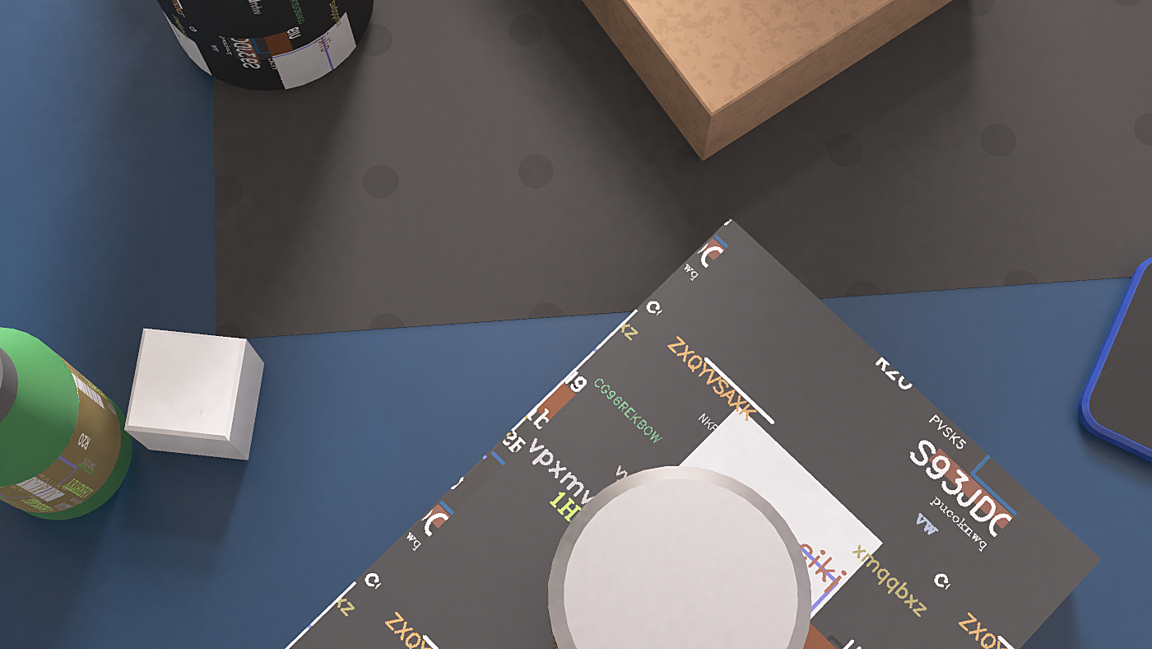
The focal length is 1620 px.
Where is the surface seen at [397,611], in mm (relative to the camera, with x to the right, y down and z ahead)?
(-57, 92, 520)

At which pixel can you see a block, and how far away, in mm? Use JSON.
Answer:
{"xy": [195, 394], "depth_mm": 532}

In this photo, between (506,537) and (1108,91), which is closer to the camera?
(506,537)

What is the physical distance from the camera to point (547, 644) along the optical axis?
51.7cm

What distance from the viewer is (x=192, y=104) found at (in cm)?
59.8

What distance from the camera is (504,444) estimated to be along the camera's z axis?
53.5 cm

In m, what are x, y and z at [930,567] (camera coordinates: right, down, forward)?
(0.115, 0.079, 0.524)

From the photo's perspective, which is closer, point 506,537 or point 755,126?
point 506,537

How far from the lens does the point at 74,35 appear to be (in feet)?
1.988

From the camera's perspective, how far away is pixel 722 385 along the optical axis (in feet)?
1.774

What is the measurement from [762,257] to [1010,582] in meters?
0.134

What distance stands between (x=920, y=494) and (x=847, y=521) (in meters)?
0.026

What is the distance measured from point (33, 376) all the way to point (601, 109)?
0.744 ft

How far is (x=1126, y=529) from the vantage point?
1.819 ft

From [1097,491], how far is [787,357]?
11.9 cm

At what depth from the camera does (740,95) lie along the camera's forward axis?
553 mm

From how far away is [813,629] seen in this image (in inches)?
20.41
